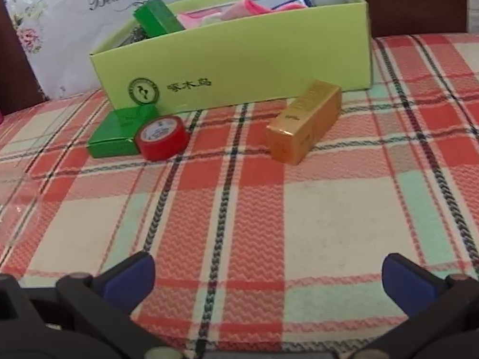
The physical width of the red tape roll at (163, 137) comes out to 44 millimetres.
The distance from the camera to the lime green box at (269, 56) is 314 millimetres.
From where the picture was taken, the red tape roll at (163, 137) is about 298 millimetres away.
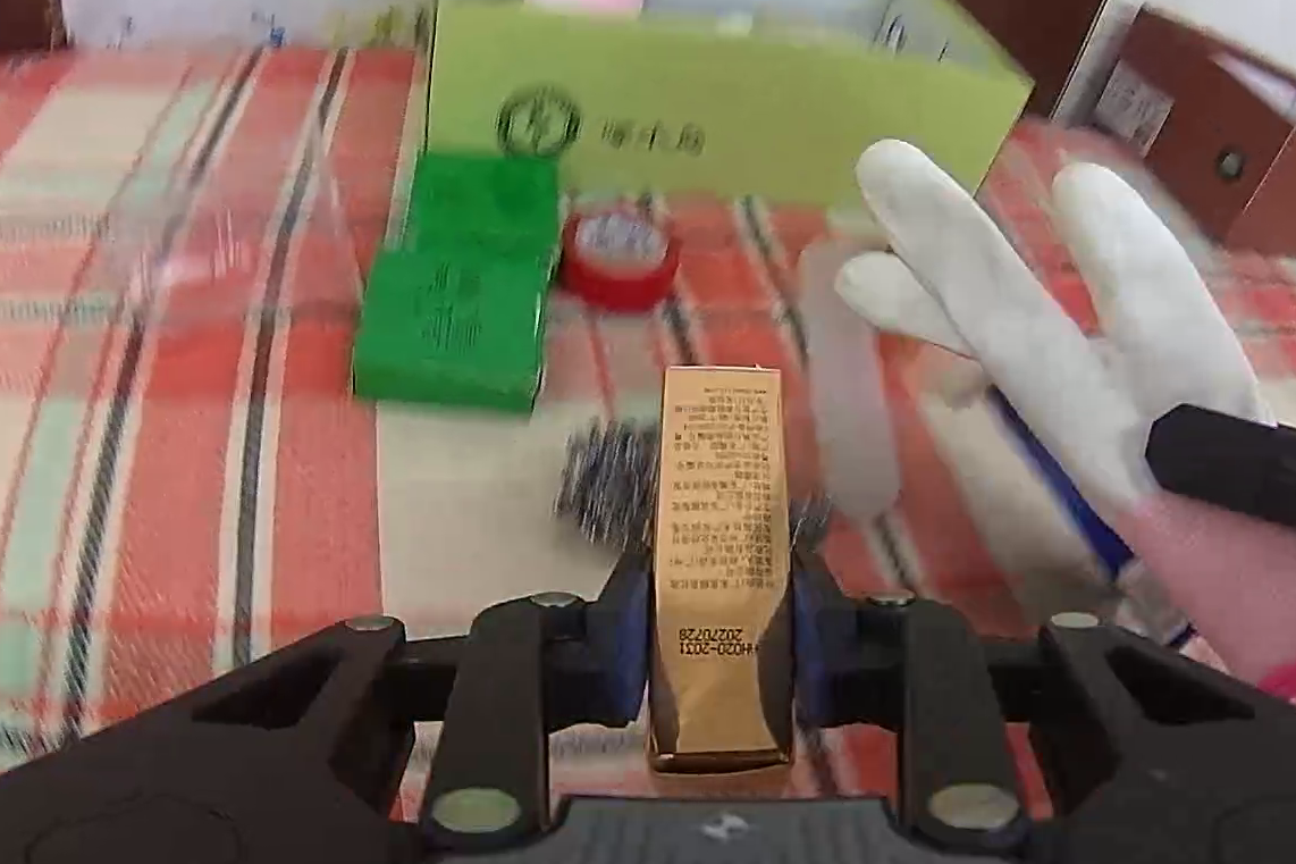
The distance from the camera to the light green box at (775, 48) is 331 millimetres.
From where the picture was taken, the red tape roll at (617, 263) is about 311 millimetres away.
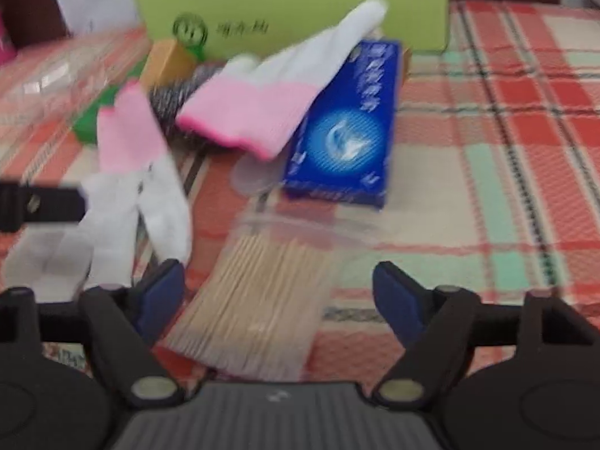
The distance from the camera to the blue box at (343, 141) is 229 millimetres.
